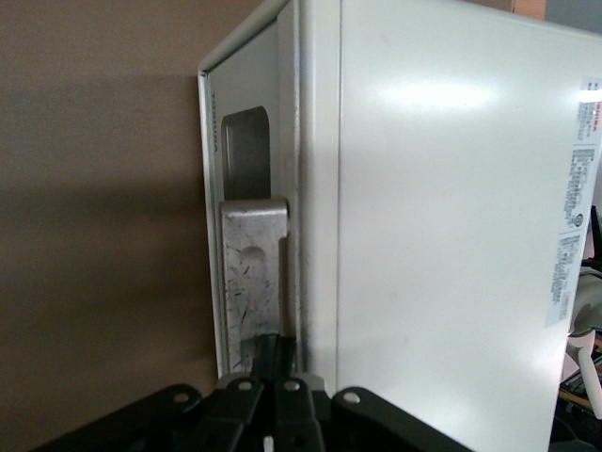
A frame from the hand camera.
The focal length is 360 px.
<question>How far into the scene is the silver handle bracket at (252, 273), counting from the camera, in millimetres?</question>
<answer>142mm.</answer>
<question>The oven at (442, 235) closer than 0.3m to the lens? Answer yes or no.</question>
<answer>Yes.</answer>
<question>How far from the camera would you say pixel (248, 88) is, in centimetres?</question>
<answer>18.6cm.</answer>
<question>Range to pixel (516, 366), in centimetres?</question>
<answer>22.0cm.</answer>
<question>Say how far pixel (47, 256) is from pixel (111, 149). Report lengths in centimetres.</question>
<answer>9.4cm.</answer>
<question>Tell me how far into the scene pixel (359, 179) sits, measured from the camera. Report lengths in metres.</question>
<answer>0.140m.</answer>
